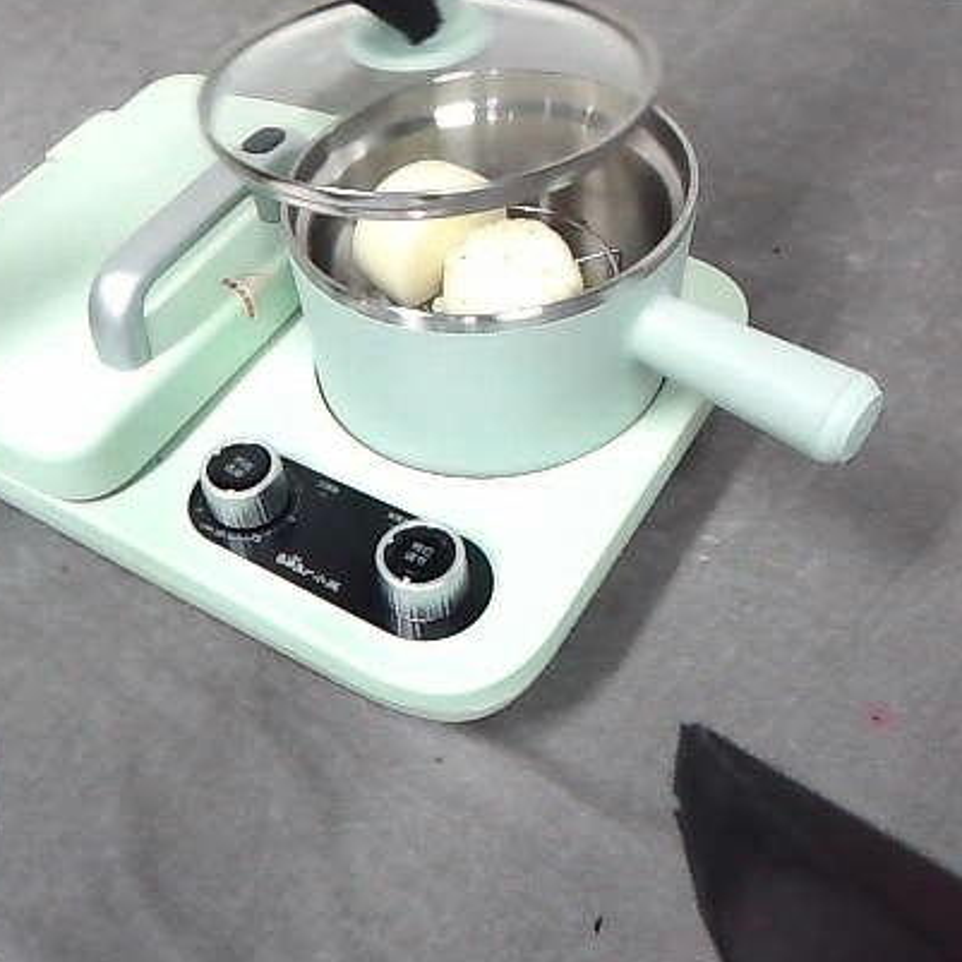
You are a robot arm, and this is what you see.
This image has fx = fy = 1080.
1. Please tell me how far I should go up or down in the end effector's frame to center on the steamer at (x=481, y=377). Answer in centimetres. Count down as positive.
+2.5
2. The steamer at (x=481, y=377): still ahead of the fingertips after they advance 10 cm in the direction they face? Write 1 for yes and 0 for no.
1
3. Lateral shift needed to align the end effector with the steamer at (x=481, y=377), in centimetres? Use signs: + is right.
+5.3
